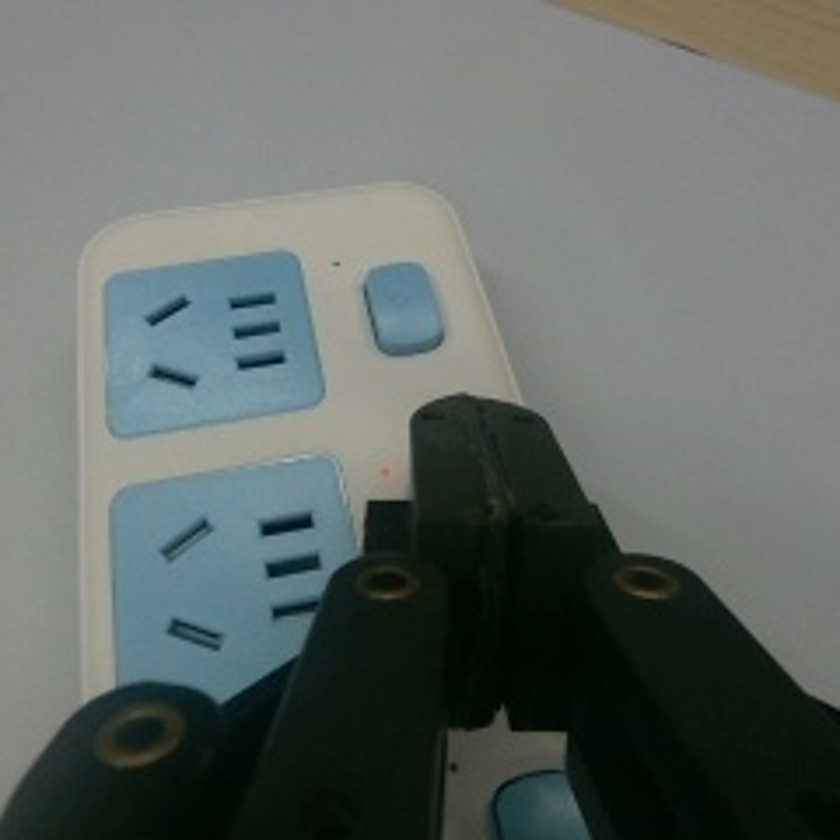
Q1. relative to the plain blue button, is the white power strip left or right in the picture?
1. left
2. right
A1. 1. left

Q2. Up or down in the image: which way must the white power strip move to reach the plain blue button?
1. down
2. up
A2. 2. up

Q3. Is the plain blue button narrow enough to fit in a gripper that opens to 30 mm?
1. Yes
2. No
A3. 1. Yes

